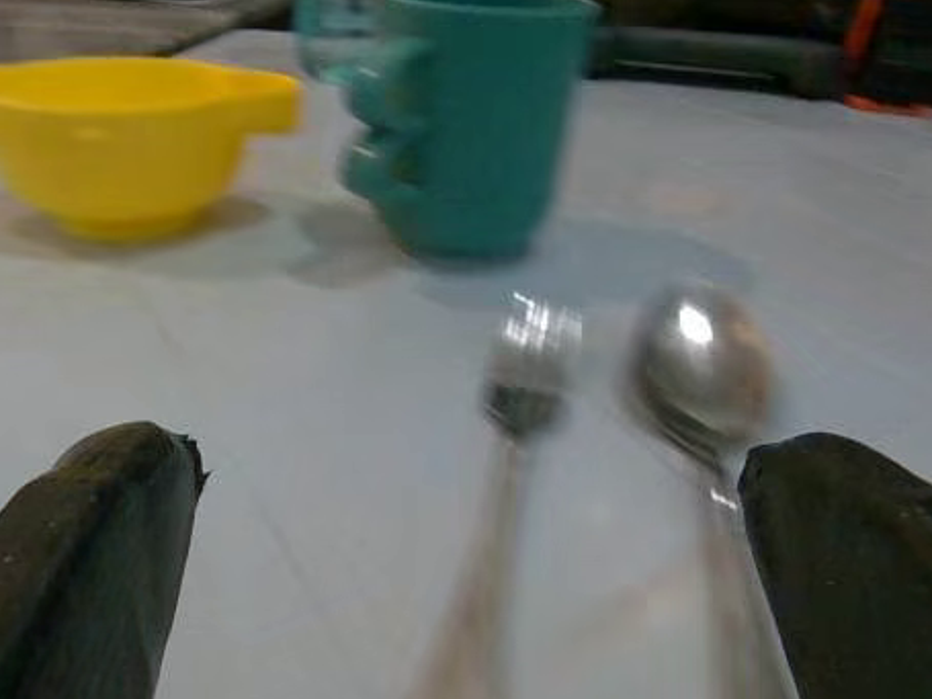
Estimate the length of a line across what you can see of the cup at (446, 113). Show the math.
Physical size ≈ 8.1 cm
Edge pixels: (349, 89), (562, 142)
Size in pixels = √((562 - 349)² + (142 - 89)²) = 219 px
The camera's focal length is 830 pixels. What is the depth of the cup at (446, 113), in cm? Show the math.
Depth = focal length × physical size / size in pixels = 830 × 8.1 / 219 = 30.7 cm
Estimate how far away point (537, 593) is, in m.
0.176
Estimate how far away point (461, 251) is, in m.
0.324
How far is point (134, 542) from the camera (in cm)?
7.9
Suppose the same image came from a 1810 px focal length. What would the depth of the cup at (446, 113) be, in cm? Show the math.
Depth = focal length × physical size / size in pixels = 1810 × 8.1 / 219 = 66.9 cm
